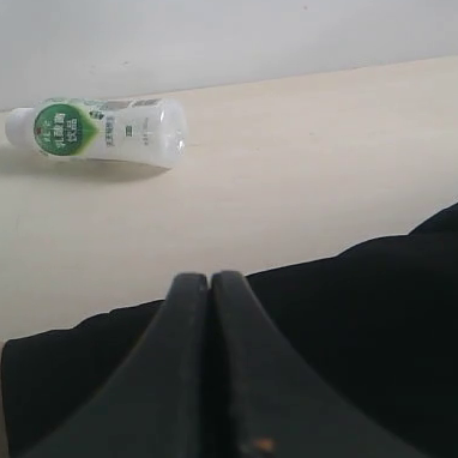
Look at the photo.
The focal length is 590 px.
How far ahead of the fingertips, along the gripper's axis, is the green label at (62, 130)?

15.4 in

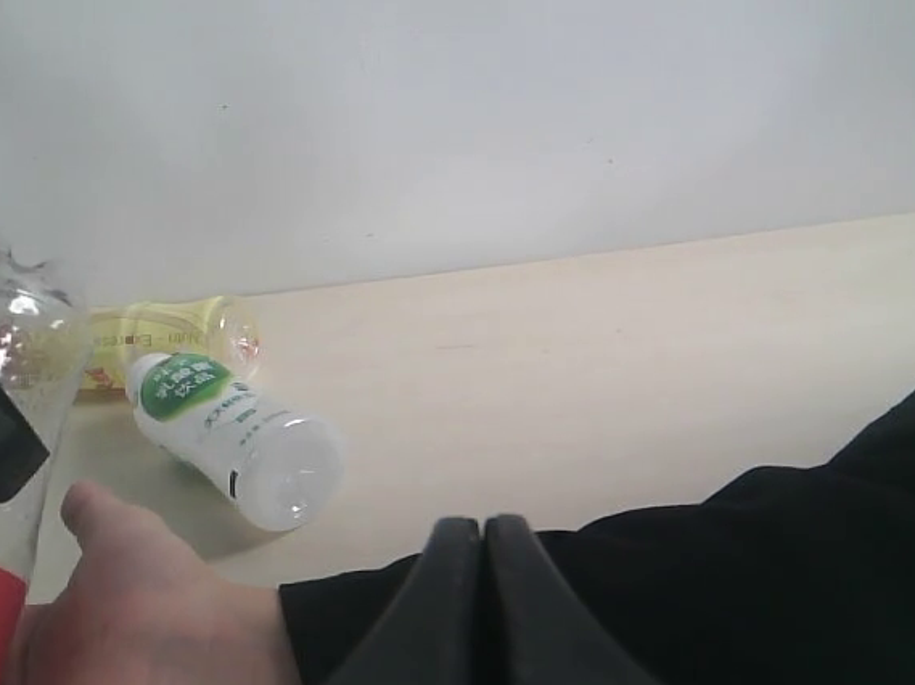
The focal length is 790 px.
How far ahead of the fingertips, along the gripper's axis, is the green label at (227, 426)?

10.3 in

